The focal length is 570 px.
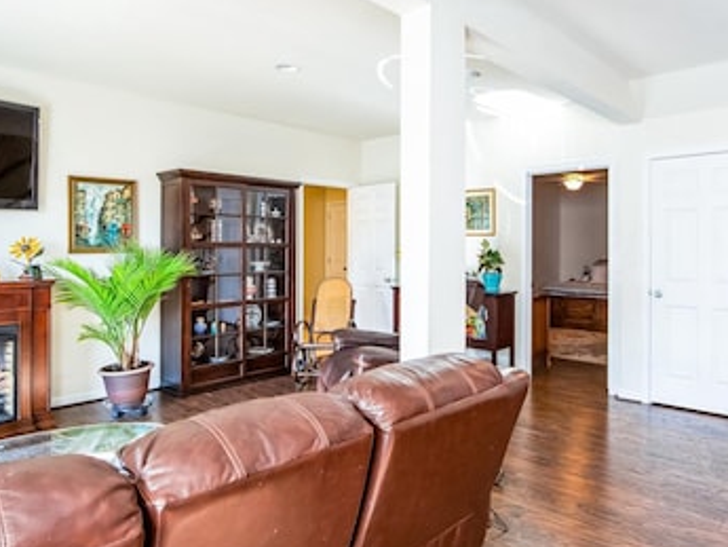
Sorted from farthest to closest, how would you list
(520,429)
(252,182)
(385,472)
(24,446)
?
(252,182), (520,429), (24,446), (385,472)

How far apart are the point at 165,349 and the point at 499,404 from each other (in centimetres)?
397

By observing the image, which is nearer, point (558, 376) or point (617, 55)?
point (617, 55)

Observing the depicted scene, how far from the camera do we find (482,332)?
5107mm

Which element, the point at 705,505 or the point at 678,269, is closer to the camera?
the point at 705,505

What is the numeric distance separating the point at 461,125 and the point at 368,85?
2.18m

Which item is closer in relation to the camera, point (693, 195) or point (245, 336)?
point (693, 195)

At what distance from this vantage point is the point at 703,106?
403 cm

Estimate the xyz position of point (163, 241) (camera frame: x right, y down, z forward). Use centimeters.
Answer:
(-171, -28, 496)

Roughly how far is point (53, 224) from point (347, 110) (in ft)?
8.49

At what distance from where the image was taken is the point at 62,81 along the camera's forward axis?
171 inches

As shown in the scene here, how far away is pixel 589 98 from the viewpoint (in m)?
3.69

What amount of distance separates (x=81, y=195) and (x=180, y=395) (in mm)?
1773

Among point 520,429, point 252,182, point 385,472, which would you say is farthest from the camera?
point 252,182

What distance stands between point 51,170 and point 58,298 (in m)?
0.96

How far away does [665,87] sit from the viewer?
419 cm

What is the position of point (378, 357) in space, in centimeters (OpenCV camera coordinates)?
(9, 44, 298)

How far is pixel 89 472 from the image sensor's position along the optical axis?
95 centimetres

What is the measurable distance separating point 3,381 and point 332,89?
3113 millimetres

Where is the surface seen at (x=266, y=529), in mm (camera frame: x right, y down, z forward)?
(-184, 495, 1138)

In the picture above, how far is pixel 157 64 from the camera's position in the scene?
396 cm

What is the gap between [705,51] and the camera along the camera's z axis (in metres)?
3.65

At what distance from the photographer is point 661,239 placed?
4.32 m
